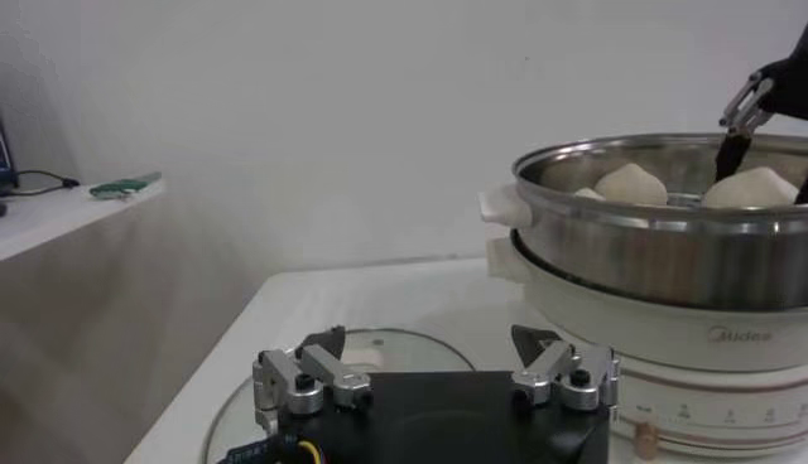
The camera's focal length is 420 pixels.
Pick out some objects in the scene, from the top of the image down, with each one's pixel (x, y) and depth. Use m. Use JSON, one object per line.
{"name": "white steamed bun", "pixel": [630, 183], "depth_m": 0.458}
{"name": "white steamed bun", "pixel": [758, 187], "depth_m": 0.377}
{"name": "green tool", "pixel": [124, 188], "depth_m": 0.551}
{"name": "white shelf", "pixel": [29, 222], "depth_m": 0.463}
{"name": "white electric steamer pot", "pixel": [705, 310], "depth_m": 0.283}

